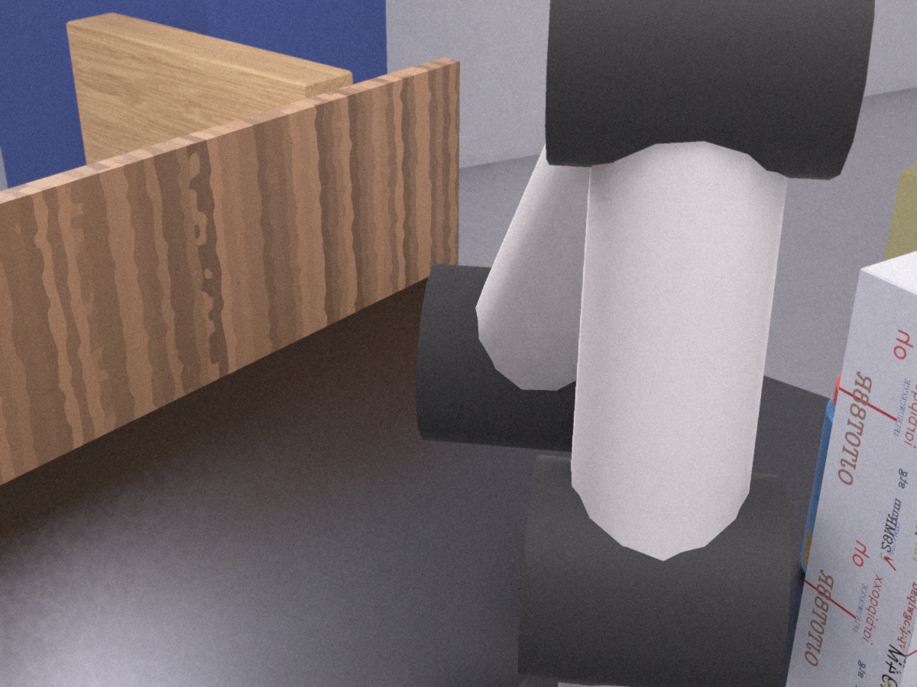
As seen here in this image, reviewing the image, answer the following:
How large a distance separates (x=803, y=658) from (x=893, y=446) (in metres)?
0.130

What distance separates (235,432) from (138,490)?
0.309 feet

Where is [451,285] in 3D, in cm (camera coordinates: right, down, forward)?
(-0.4, -3.1, 65.3)

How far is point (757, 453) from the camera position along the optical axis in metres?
0.886

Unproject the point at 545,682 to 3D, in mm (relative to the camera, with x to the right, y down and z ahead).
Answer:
(45, 177, 629)

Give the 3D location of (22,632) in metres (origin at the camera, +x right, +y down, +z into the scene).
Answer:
(-0.257, 0.171, 0.712)

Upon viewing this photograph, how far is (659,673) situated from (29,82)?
239.5 cm

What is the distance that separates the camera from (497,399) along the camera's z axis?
25.16 inches

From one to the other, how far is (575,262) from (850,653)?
8.21 inches

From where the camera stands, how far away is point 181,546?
785mm

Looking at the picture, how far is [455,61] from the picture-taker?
1.093 meters

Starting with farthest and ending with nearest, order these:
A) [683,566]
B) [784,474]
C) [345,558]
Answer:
[784,474], [345,558], [683,566]

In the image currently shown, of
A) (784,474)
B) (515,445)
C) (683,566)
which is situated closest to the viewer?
(683,566)

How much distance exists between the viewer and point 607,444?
49.7cm

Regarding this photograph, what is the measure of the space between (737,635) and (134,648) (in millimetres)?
369

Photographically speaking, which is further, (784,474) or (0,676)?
(784,474)

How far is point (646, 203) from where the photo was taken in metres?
0.455

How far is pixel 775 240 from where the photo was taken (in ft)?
1.559

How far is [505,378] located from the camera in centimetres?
63.5

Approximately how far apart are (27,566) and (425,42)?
9.306ft

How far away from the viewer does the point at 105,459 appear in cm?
87.5

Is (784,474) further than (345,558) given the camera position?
Yes
